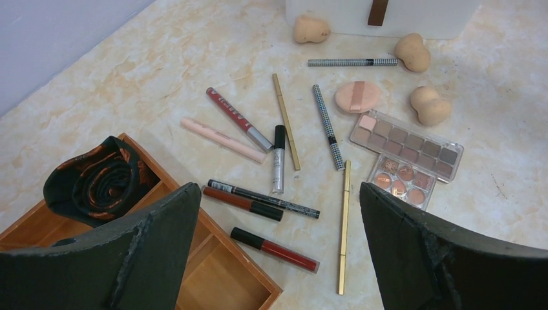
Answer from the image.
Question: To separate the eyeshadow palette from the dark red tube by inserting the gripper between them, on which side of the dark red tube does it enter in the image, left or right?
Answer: right

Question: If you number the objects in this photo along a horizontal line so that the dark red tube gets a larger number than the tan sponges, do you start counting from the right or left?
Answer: right

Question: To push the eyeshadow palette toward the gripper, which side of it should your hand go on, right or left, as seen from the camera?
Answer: right

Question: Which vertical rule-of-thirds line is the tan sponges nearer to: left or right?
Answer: right

